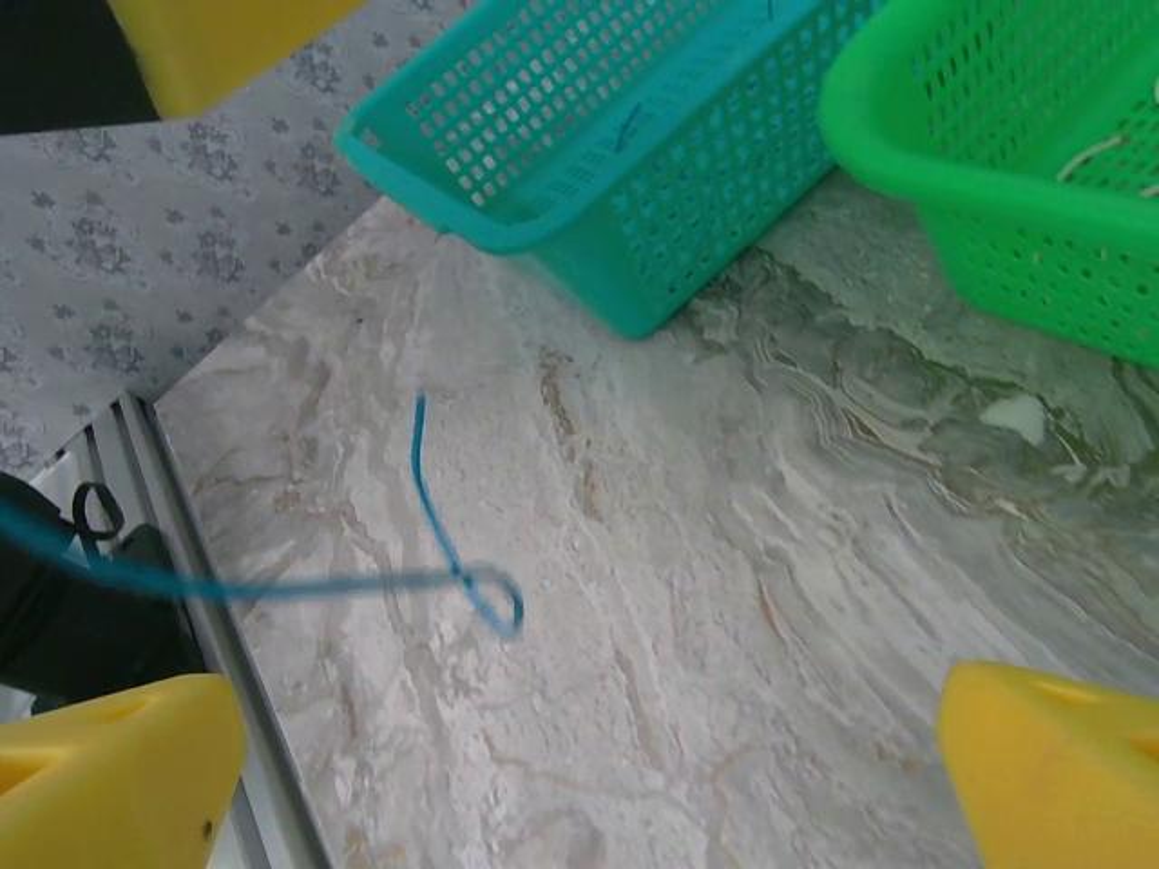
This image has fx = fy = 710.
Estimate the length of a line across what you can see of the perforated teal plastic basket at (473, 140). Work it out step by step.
Actual span: about 24.6 cm
Edges: (355, 168), (830, 168)
Span in the image = 830 - 355 = 475 px
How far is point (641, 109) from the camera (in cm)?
48.3
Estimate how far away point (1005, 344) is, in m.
0.267
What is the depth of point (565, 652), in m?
0.275
